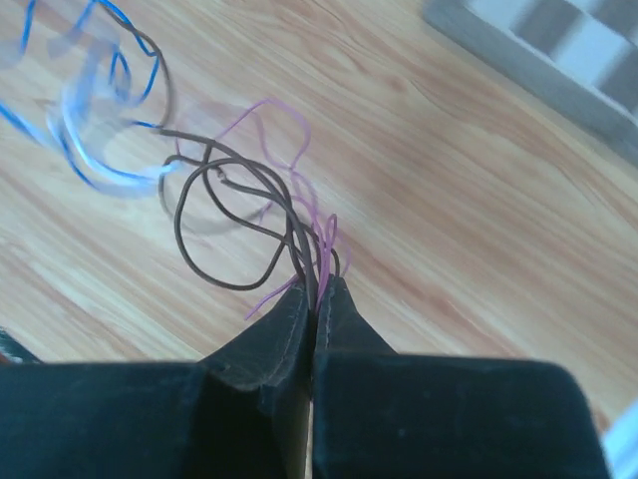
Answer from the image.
Input: Quick sanity check: the spot at <218, 211> more than 20 inches out from the camera?
Output: no
Input: between the spot at <74, 249> and the spot at <376, 312> which is further from camera
Output: spot at <74, 249>
Input: What is the distance between the spot at <74, 249> and the spot at <218, 211>, measured point to point? Use inches. Number only.
Output: 5.5
Input: Distance between the spot at <208, 78> and the spot at <90, 110> please
Use inches. Number only.
Output: 4.3
Input: Tell me the distance between the spot at <51, 95> and the spot at <376, 312>. Use inches. Number only.
Output: 12.7
